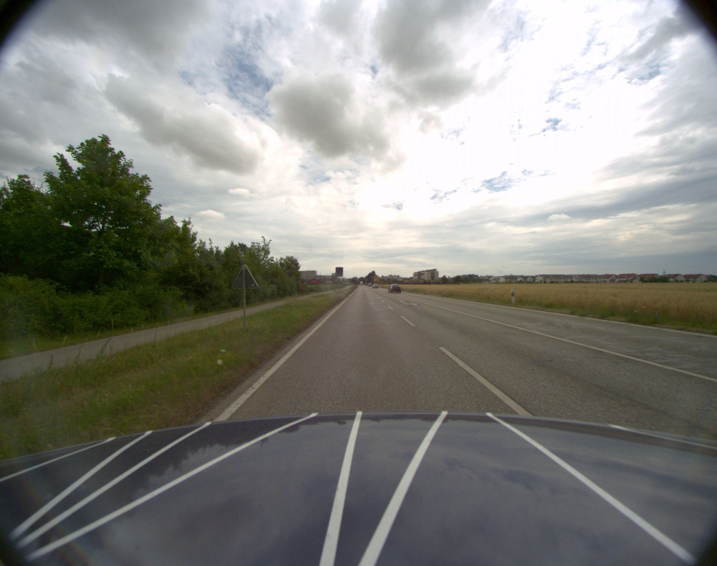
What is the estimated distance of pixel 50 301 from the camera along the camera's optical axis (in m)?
8.31

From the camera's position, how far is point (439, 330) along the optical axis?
8612 millimetres

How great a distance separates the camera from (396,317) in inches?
483

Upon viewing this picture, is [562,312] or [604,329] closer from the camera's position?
[604,329]

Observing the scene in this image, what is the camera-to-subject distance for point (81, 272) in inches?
424

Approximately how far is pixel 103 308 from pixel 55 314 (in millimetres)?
1161

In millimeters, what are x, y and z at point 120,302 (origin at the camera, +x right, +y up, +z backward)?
(-9739, -664, -10224)

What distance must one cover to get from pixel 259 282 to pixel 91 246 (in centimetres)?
1406

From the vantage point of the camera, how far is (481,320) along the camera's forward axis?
10541mm

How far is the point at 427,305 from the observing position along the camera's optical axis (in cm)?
1766

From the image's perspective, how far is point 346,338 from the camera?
25.3ft

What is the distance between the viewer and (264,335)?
7313 mm

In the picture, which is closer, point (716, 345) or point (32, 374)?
point (32, 374)

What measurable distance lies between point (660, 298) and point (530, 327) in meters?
6.23

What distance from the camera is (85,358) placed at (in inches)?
249

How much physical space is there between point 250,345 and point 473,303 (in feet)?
54.8

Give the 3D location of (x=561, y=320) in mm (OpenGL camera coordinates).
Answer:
(7939, -1361, -9895)

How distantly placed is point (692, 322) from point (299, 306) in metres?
16.3

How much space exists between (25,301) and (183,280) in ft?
29.7

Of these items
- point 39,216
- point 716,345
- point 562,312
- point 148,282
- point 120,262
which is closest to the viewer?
point 716,345

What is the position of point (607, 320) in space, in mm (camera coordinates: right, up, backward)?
(9099, -1283, -9265)

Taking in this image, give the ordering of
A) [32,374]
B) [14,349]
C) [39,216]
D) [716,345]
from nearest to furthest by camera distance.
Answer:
[32,374]
[716,345]
[14,349]
[39,216]
